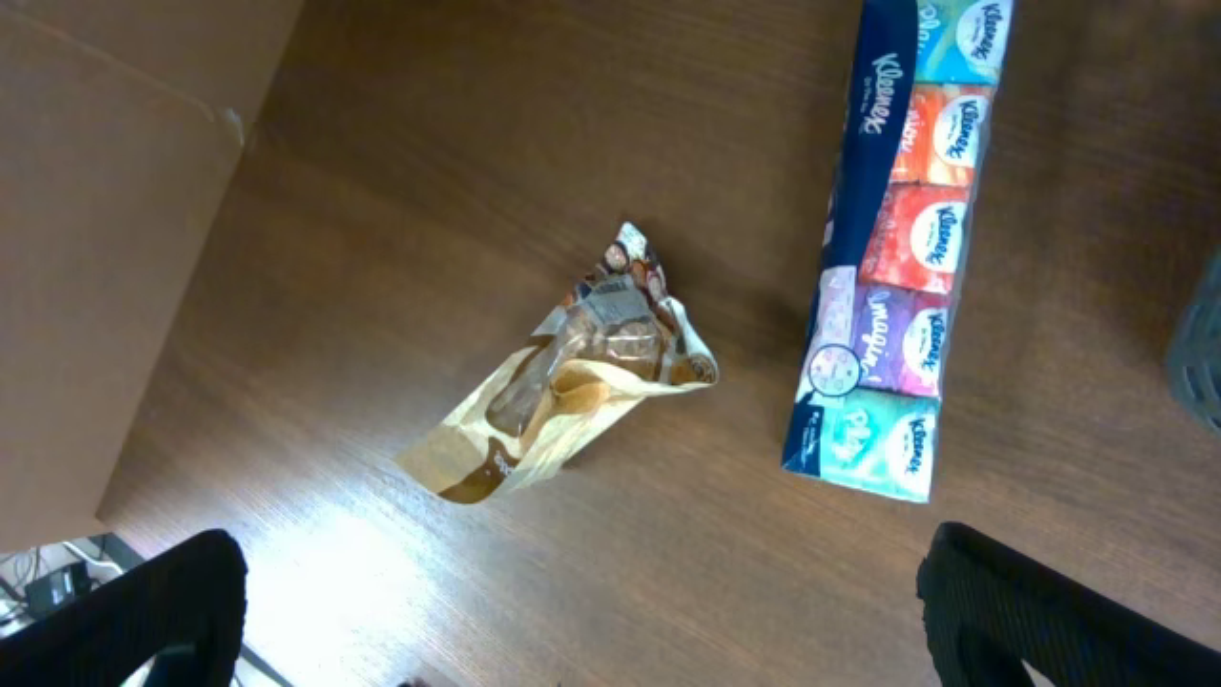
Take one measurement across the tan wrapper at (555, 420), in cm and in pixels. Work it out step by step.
Real span ≈ 17.7 cm
Opposite edges: (474, 503), (673, 300)
Span in pixels = √((673 − 474)² + (503 − 300)²) = 284 px
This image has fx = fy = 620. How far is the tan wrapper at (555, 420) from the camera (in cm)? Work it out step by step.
Depth = focal length × real span / span in pixels = 620 × 17.7 / 284 = 38.6 cm
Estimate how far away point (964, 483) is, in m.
0.350
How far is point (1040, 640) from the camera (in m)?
0.070
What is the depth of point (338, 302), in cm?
50.1
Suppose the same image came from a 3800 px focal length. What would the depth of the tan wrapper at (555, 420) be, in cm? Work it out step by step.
Depth = focal length × real span / span in pixels = 3800 × 17.7 / 284 = 236.8 cm
